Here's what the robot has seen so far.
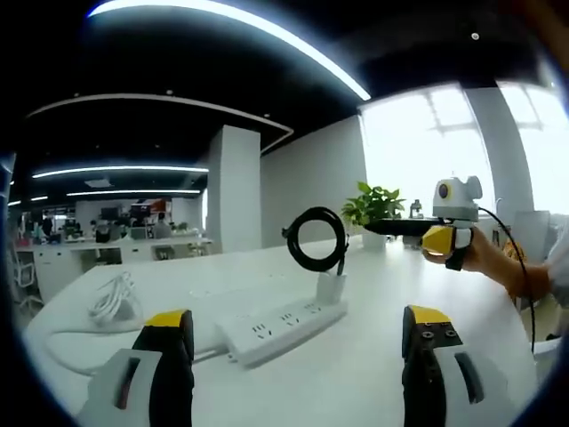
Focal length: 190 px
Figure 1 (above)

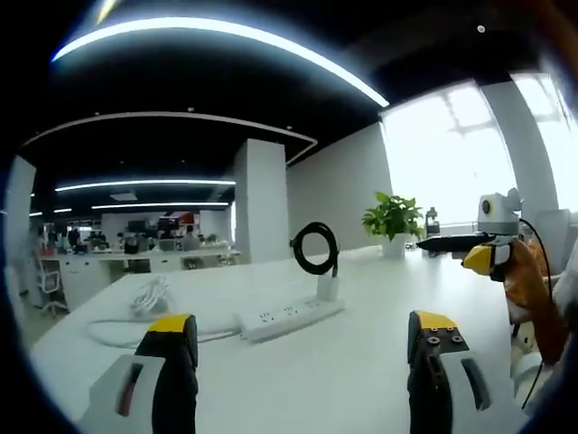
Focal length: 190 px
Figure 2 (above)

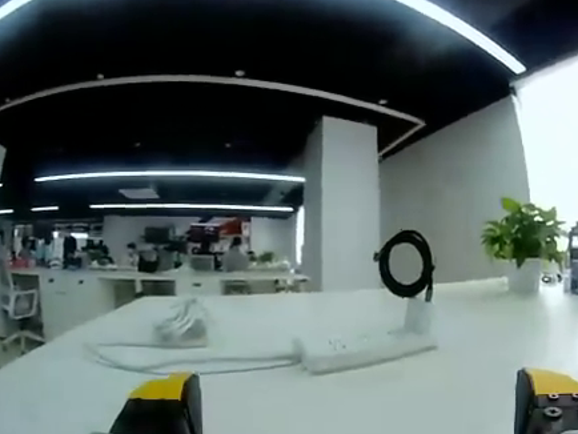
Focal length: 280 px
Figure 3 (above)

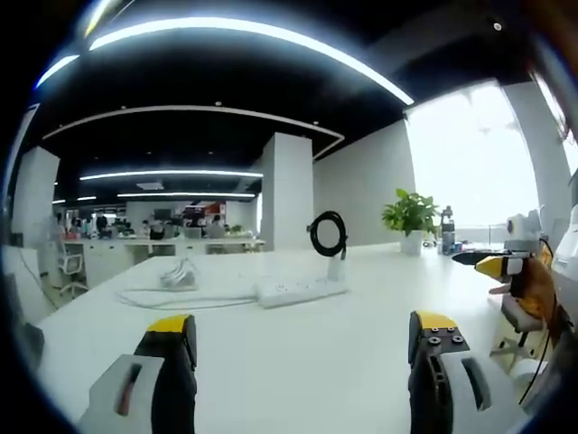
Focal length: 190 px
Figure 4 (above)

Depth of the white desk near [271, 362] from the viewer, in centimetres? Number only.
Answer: 16
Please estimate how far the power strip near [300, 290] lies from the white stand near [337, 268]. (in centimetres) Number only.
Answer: 9
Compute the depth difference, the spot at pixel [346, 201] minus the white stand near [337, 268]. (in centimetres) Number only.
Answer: 310
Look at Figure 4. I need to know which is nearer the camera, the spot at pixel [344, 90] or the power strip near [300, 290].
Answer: power strip near [300, 290]
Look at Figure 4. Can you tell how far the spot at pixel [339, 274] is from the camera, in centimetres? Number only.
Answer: 39
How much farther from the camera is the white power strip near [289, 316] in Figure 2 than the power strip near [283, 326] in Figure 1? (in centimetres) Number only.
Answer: 8
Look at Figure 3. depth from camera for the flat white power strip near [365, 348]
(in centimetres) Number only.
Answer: 32
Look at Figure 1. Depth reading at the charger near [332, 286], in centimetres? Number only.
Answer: 27
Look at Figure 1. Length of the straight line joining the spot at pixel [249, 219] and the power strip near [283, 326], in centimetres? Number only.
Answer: 272
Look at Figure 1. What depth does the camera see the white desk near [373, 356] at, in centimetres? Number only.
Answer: 16
